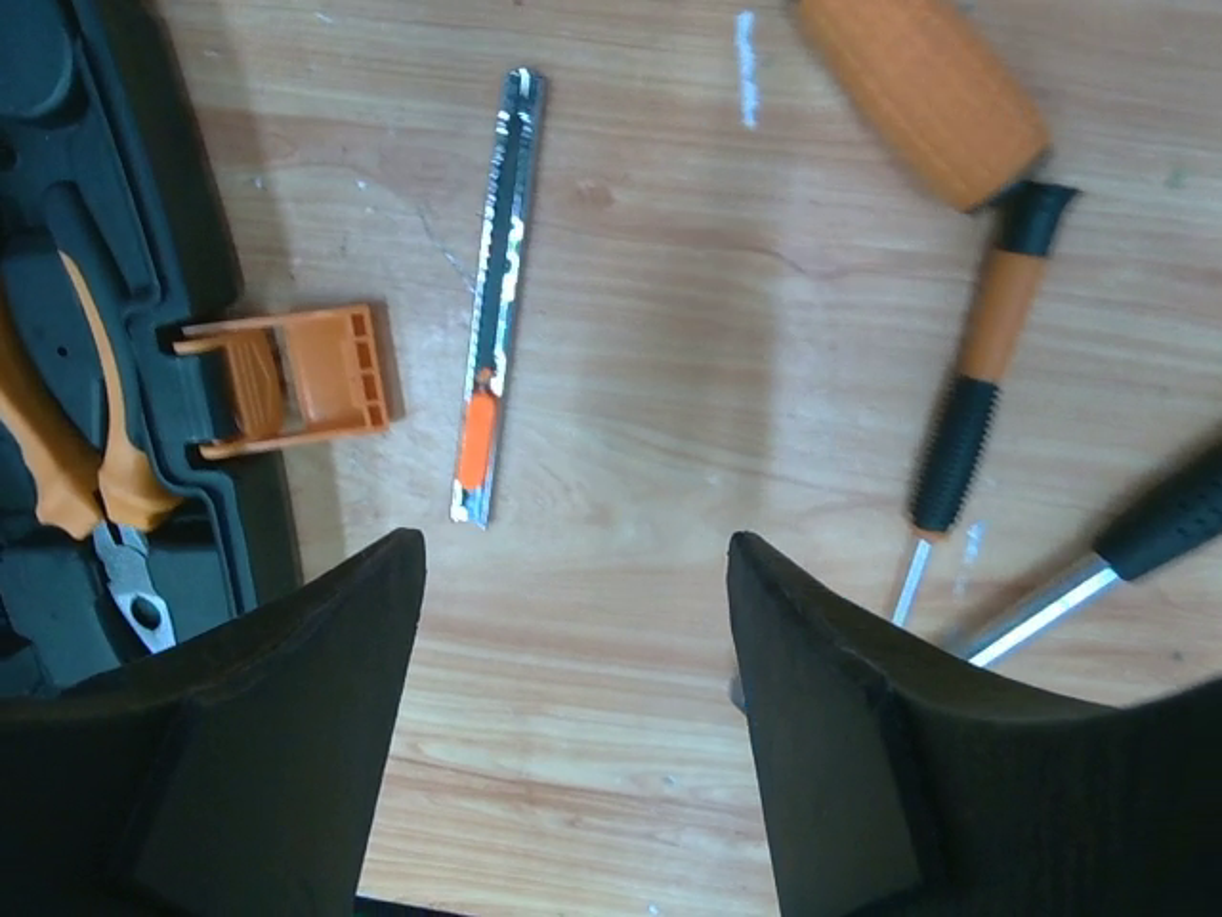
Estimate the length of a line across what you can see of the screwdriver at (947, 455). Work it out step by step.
Physical size ~ 12.0 cm
Edge pixels: (893, 605), (1046, 183)
Apparent size = sqrt((1046 - 893)**2 + (605 - 183)**2) = 449 px
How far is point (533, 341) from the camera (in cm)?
20.8
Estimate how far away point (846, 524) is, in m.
0.215
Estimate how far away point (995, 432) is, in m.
0.203
